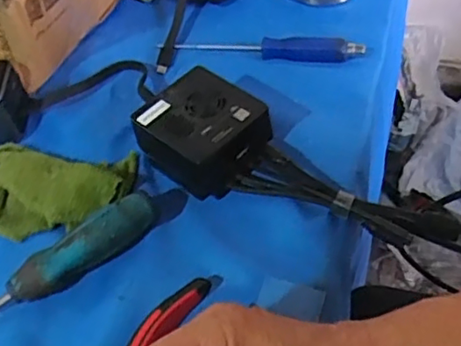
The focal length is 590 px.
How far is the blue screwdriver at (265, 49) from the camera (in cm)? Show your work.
Edge pixels: (177, 50), (366, 50)
Physical span across the line of sight ~ 17.0 cm
Span in the image = 366 - 177 = 189 px
Depth = focal length * physical span / span in the image = 590 * 17.0 / 189 = 53.1 cm
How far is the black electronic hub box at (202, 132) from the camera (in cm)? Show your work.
Edge pixels: (158, 96), (250, 168)
Physical span across the line of sight ~ 8.9 cm
Span in the image = sqrt((250 - 158)**2 + (168 - 96)**2) = 117 px
Depth = focal length * physical span / span in the image = 590 * 8.9 / 117 = 44.9 cm
